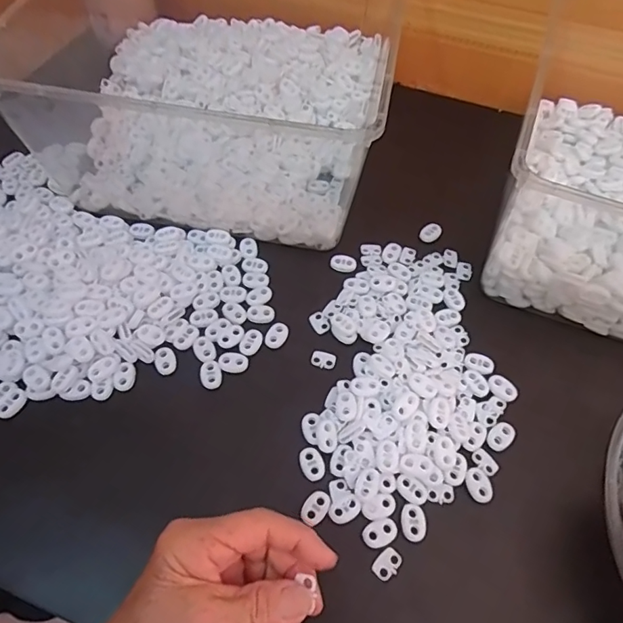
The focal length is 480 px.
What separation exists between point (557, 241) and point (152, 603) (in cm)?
36.9

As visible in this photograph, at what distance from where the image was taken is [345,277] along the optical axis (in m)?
0.416

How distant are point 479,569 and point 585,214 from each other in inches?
11.41

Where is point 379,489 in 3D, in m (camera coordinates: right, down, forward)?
(0.046, 0.120, 0.320)

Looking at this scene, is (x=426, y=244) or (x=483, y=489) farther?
(x=426, y=244)

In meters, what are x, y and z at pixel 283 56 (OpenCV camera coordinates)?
(-0.028, -0.258, 0.483)

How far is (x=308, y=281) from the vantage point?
413mm

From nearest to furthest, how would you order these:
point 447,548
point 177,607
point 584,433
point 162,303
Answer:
1. point 177,607
2. point 447,548
3. point 584,433
4. point 162,303

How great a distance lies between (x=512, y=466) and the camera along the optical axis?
33.4cm

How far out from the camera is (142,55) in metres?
0.481

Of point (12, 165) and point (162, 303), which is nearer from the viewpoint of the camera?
point (162, 303)

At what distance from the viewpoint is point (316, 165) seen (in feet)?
1.530

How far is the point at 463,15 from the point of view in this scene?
501mm

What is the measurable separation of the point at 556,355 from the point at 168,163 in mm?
391

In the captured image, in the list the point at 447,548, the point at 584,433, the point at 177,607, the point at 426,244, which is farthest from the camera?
the point at 426,244

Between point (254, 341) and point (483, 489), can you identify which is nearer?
point (483, 489)

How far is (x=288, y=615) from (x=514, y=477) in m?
0.180

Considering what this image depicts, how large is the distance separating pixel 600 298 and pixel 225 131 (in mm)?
362

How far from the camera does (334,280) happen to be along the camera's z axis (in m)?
0.413

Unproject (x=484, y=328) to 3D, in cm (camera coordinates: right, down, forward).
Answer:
(14.3, 1.4, 39.4)

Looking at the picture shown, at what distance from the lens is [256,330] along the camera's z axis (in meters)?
0.386

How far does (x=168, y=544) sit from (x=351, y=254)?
0.277m

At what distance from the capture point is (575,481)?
12.77 inches
